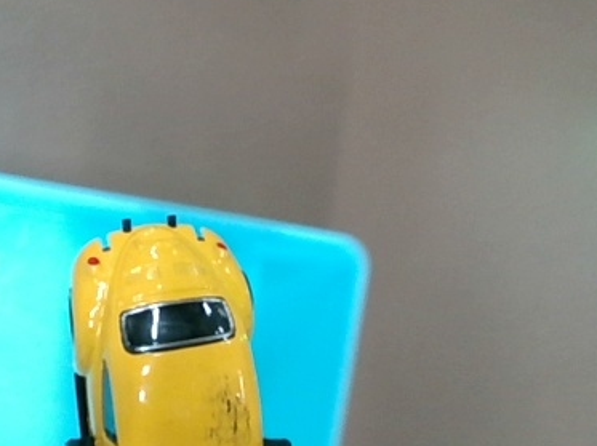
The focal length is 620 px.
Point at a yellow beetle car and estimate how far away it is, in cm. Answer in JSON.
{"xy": [159, 299], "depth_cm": 14.1}
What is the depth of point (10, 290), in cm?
30.5
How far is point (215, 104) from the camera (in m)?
0.33
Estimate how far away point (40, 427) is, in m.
0.31
